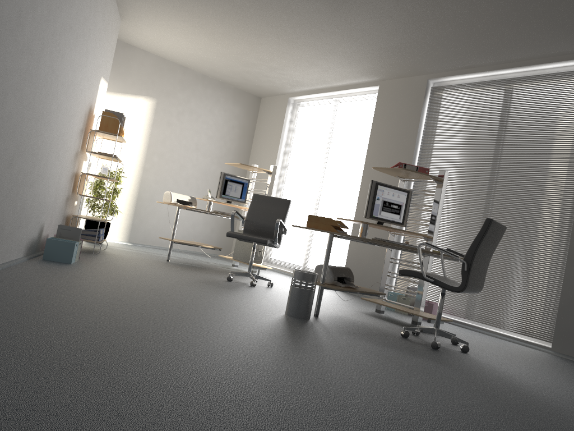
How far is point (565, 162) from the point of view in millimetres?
5013

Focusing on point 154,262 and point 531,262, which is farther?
point 154,262

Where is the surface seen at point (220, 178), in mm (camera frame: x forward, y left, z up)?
(6903, 930, 510)

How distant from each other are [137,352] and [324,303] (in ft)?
10.3

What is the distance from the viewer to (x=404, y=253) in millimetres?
6281

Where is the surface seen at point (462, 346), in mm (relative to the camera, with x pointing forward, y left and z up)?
(3874, -1370, -1020)

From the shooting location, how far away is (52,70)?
3.95 m

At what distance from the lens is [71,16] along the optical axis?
13.7ft

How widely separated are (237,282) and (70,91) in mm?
2597

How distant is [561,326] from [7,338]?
464cm

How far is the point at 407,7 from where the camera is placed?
4774 millimetres

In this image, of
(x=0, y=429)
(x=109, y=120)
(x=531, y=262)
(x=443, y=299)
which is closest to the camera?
(x=0, y=429)

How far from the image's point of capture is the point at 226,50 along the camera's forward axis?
6.98m

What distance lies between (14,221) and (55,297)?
1073 mm

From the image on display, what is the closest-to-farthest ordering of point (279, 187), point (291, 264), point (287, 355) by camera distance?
point (287, 355), point (291, 264), point (279, 187)

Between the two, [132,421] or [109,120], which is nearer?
[132,421]

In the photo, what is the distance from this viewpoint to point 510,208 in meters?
5.36

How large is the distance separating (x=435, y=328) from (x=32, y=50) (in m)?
3.64

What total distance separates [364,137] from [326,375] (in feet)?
16.9

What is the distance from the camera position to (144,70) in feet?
25.2

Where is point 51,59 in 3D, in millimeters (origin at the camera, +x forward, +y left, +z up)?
(3876, 1833, 1217)

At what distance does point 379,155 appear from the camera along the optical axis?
6775mm

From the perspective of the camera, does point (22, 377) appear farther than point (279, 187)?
No
